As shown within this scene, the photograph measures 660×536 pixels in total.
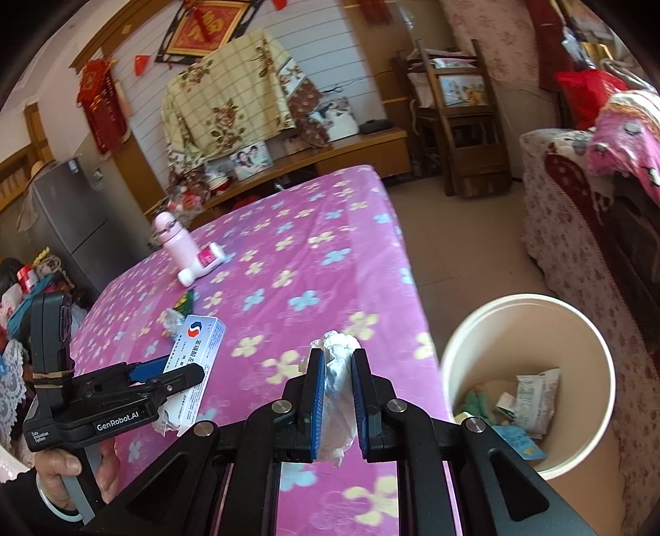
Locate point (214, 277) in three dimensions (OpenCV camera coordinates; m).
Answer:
(-0.244, -0.031, 0.487)

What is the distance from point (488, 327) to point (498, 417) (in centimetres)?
21.2

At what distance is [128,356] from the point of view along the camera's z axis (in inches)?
15.83

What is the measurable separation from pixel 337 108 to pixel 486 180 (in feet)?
3.34

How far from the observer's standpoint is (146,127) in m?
1.22

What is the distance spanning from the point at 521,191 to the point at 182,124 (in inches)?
84.89

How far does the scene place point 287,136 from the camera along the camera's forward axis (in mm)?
1443

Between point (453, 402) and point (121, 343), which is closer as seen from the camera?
point (453, 402)

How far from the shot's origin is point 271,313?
33.9 centimetres

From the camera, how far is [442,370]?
0.28 m

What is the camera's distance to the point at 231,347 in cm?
31.6

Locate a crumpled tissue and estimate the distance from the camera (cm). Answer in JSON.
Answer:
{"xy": [338, 370], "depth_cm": 11.4}

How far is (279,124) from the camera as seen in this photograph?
1196mm

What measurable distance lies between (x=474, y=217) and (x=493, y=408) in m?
0.97

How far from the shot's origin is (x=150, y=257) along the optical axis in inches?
35.64

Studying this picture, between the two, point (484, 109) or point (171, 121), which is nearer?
point (484, 109)

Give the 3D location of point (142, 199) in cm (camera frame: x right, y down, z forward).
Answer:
(-163.2, -79.9, 162.3)

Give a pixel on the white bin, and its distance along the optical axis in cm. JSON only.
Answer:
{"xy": [527, 382], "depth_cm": 32.9}

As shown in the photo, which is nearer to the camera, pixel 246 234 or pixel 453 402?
pixel 453 402
